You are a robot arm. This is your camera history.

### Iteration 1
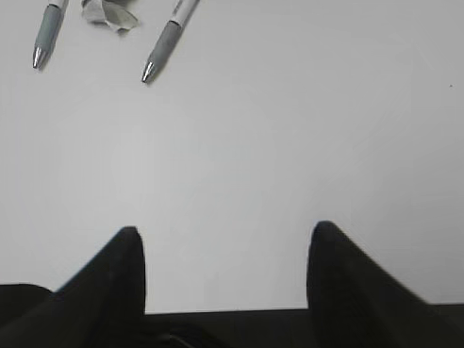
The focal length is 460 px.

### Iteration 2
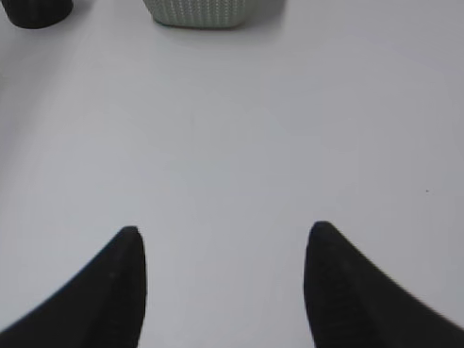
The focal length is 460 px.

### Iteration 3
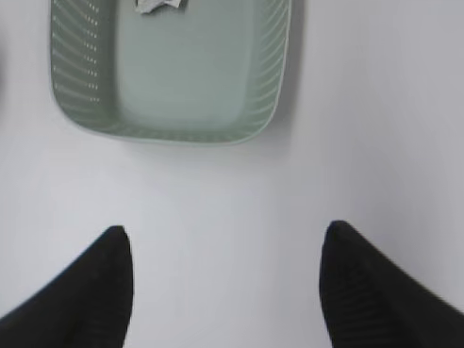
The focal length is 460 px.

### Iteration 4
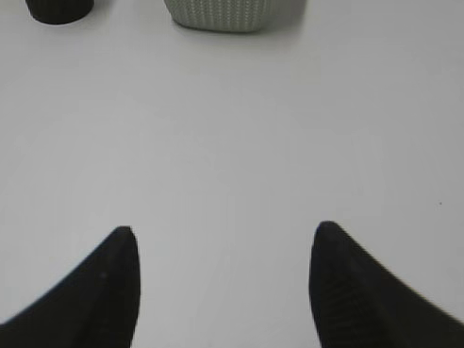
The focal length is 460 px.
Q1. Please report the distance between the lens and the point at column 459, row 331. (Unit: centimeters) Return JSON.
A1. {"value_cm": 7.4}

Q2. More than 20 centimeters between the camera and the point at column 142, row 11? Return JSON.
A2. {"value": true}

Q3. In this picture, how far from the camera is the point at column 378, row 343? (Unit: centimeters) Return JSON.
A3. {"value_cm": 7.6}

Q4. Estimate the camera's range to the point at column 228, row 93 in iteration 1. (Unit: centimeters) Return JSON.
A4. {"value_cm": 36.2}

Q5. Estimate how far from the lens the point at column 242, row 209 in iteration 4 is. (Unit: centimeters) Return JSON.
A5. {"value_cm": 38.4}

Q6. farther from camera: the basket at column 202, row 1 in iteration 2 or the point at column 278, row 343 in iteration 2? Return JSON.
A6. {"value": "basket at column 202, row 1 in iteration 2"}

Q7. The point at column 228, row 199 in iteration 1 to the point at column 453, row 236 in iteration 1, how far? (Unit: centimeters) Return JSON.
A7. {"value_cm": 16.1}

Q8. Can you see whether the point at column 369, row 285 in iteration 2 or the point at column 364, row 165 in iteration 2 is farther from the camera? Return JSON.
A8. {"value": "point at column 364, row 165 in iteration 2"}

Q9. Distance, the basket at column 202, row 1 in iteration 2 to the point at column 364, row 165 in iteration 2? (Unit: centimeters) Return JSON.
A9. {"value_cm": 24.6}

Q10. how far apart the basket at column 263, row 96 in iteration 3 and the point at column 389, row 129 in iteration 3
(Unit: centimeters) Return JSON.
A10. {"value_cm": 11.8}

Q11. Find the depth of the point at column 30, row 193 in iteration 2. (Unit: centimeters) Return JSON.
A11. {"value_cm": 39.4}

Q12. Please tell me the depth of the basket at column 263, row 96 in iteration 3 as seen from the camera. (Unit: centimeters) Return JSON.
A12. {"value_cm": 33.7}

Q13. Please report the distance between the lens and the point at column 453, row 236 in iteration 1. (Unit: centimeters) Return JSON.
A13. {"value_cm": 32.8}

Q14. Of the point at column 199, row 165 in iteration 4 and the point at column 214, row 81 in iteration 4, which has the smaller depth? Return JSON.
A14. {"value": "point at column 199, row 165 in iteration 4"}

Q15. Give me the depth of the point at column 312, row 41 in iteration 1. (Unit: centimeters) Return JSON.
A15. {"value_cm": 36.7}

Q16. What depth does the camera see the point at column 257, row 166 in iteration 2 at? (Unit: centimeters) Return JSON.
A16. {"value_cm": 40.6}

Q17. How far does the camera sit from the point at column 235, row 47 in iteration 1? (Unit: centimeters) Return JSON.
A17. {"value_cm": 37.0}

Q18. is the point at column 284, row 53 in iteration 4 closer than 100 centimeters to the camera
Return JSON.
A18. {"value": true}

